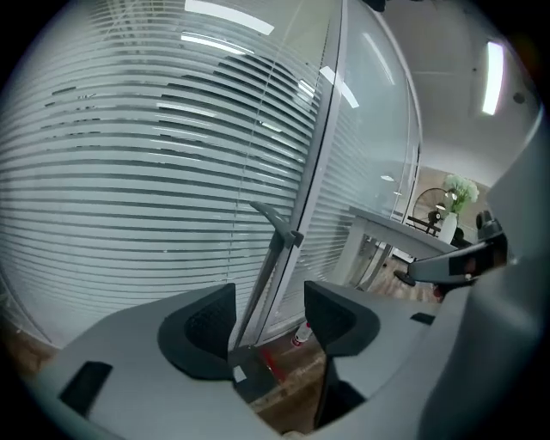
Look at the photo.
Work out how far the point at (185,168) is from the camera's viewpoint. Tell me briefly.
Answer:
Looks like 173 mm.
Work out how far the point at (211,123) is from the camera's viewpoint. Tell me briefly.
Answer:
Looks like 165 mm.
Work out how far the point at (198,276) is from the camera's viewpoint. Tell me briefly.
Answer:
Looks like 238 mm.
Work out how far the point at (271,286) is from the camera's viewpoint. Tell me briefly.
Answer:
Looks like 366 mm.
